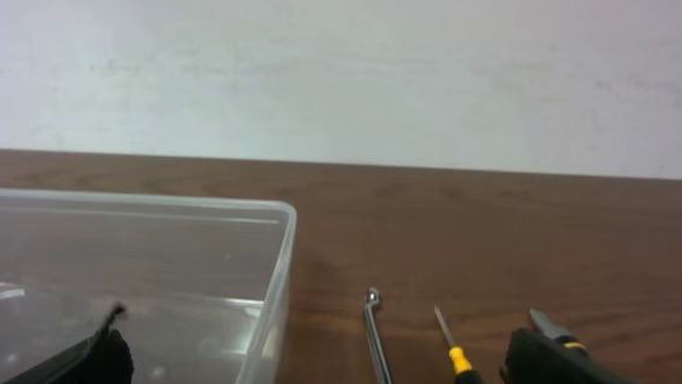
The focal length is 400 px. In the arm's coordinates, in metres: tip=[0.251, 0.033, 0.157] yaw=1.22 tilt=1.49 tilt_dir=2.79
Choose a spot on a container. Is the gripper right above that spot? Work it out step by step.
Container: at (60, 253)
Spot straight below the gripper: below the image
Gap right in the image ≈ -0.240 m
Gap up in the image ≈ 0.230 m
Image right, in the arm's axes = (cos(yaw), sin(yaw)) = (cos(1.22), sin(1.22)) = (0.344, 0.939)
Image up, in the arm's axes = (-sin(yaw), cos(yaw)) = (-0.939, 0.344)
Move = gap right * image right + gap up * image up = -0.240 * (0.344, 0.939) + 0.230 * (-0.939, 0.344) = (-0.299, -0.146) m
Target = tip + move = (0.251, 0.033) + (-0.299, -0.146) = (-0.048, -0.113) m
Distance to move = sqrt((-0.299)^2 + (-0.146)^2) = 0.333 m
Lined up (within 0.02 m)? 0.333 >= 0.02, so no
